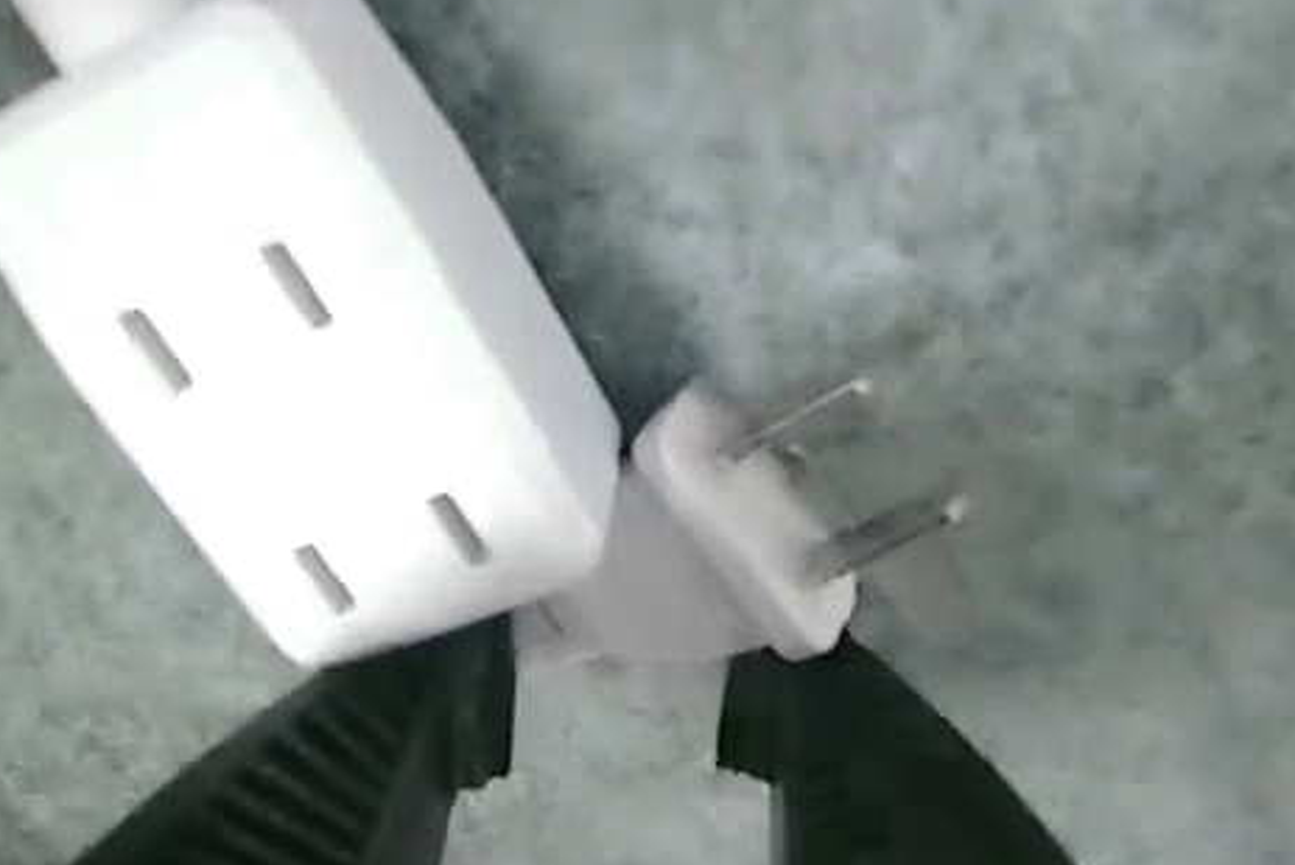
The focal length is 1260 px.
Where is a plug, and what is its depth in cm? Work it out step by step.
Position in the image: (236, 219)
Endpoints: (93, 407), (465, 159)
Span in the image = √((465 − 93)² + (407 − 159)²) = 447 px
Real span ≈ 3.5 cm
Distance from the camera = focal length × real span / span in the image = 1260 × 3.5 / 447 = 9.9 cm
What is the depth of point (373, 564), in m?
0.11
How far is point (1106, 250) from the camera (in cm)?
10.9
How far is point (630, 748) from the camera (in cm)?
15.4
